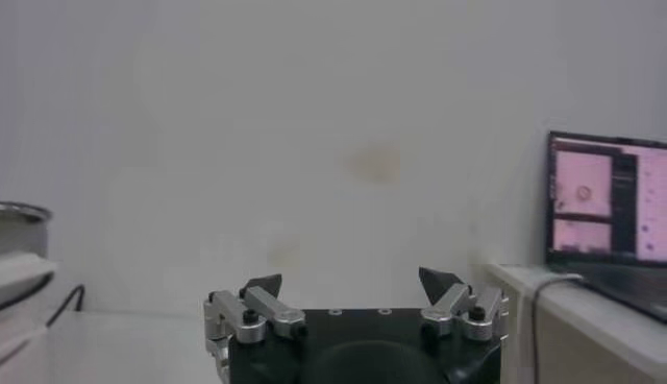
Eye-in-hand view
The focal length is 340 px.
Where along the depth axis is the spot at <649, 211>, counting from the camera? 64.5 centimeters
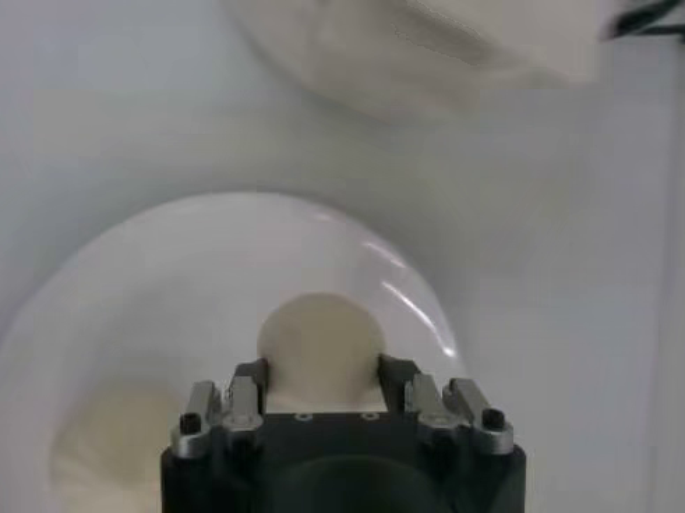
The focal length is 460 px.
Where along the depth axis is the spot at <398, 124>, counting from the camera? 32.9 centimeters
